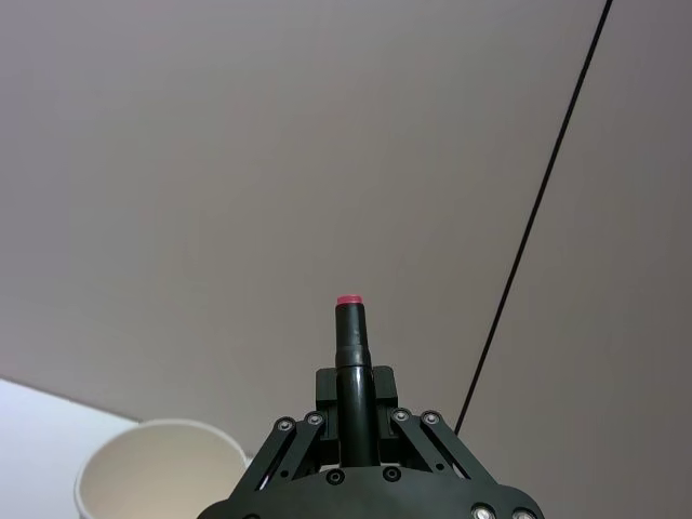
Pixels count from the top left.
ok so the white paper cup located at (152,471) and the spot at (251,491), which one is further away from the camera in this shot The white paper cup located at (152,471)
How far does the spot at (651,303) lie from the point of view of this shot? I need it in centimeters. 32.6 cm
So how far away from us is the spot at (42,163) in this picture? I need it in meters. 0.372 m
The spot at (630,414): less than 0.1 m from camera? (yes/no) No
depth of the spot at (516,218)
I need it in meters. 0.328 m
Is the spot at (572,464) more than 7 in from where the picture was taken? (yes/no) Yes
